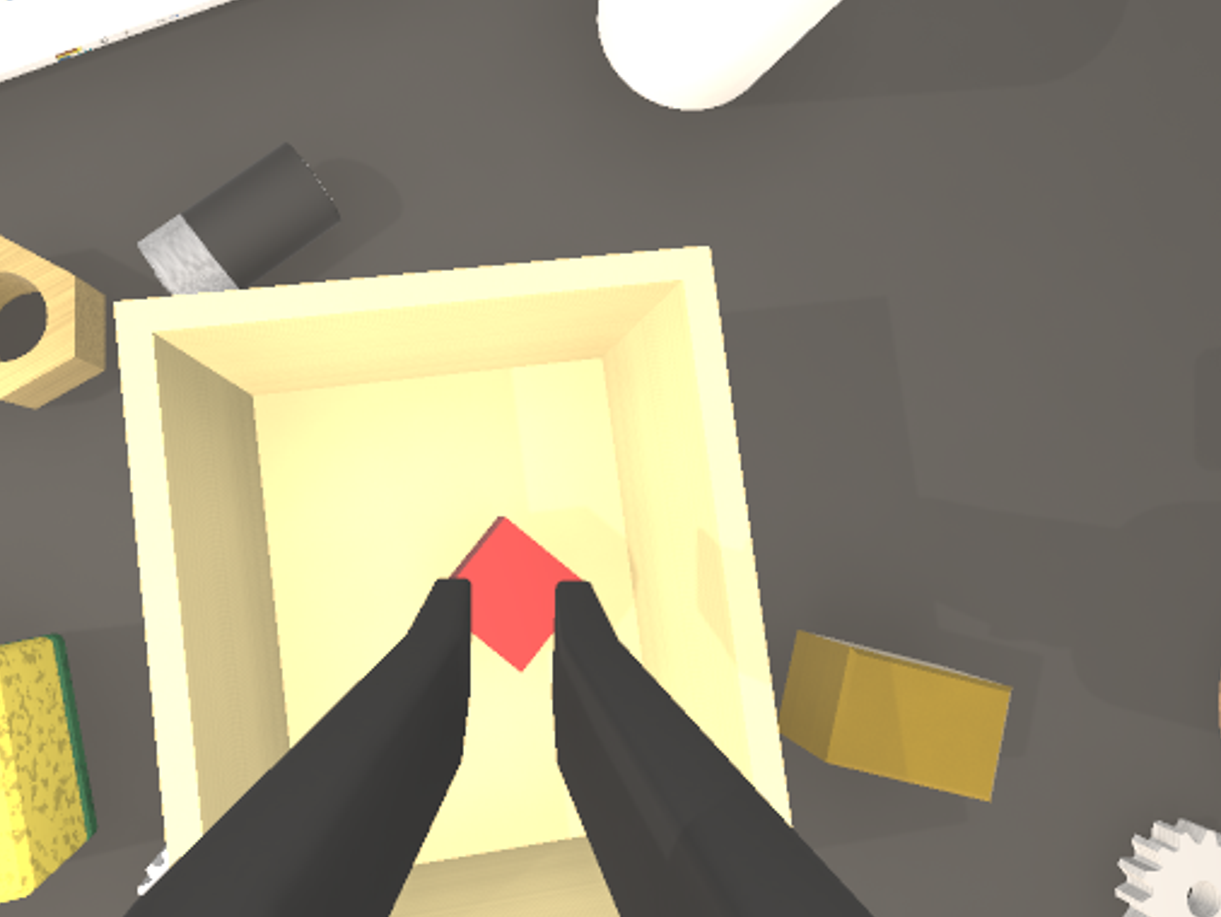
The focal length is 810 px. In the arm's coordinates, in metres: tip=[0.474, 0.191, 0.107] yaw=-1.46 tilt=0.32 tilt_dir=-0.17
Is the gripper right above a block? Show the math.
Block: pixel (512, 592)
Where the gripper would land: (480, 584)
Gap right in the picture ≈ 0.009 m
Gap up in the picture ≈ -0.002 m
Picture right, in the arm's axes = (cos(yaw), sin(yaw)) = (cos(-1.46), sin(-1.46)) = (0.111, -0.994)
Picture up, in the arm's axes = (-sin(yaw), cos(yaw)) = (0.994, 0.111)
Move = gap right * picture right + gap up * picture up = 0.009 * (0.111, -0.994) + (-0.002) * (0.994, 0.111) = (-0.001, -0.009) m
Goal = tip + move = (0.474, 0.191) + (-0.001, -0.009) = (0.473, 0.182) m
Distance to move = sqrt((-0.001)^2 + (-0.009)^2) = 0.009 m
Lined up (within 0.02 m)? 0.009 < 0.02, so yes
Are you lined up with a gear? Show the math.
Gear: pixel (1210, 901)
Where the gripper would land: (480, 584)
Gap right in the picture ≈ 0.231 m
Gap up in the picture ≈ -0.096 m
Picture right, in the arm's axes = (cos(yaw), sin(yaw)) = (cos(-1.46), sin(-1.46)) = (0.111, -0.994)
Picture up, in the arm's axes = (-sin(yaw), cos(yaw)) = (0.994, 0.111)
Move = gap right * picture right + gap up * picture up = 0.231 * (0.111, -0.994) + (-0.096) * (0.994, 0.111) = (-0.070, -0.240) m
Goal = tip + move = (0.474, 0.191) + (-0.070, -0.240) = (0.404, -0.049) m
Distance to move = sqrt((-0.070)^2 + (-0.240)^2) = 0.250 m
Lined up (within 0.02 m)? 0.250 >= 0.02, so no
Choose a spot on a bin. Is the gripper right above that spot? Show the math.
Bin: pixel (382, 493)
Where the gripper would land: (480, 584)
Gap right in the picture ≈ -0.027 m
Gap up in the picture ≈ 0.024 m
Picture right, in the arm's axes = (cos(yaw), sin(yaw)) = (cos(-1.46), sin(-1.46)) = (0.111, -0.994)
Picture up, in the arm's axes = (-sin(yaw), cos(yaw)) = (0.994, 0.111)
Move = gap right * picture right + gap up * picture up = -0.027 * (0.111, -0.994) + 0.024 * (0.994, 0.111) = (0.021, 0.030) m
Goal = tip + move = (0.474, 0.191) + (0.021, 0.030) = (0.495, 0.221) m
Distance to move = sqrt(0.021^2 + 0.030^2) = 0.037 m
Lined up (within 0.02 m)? 0.037 >= 0.02, so no
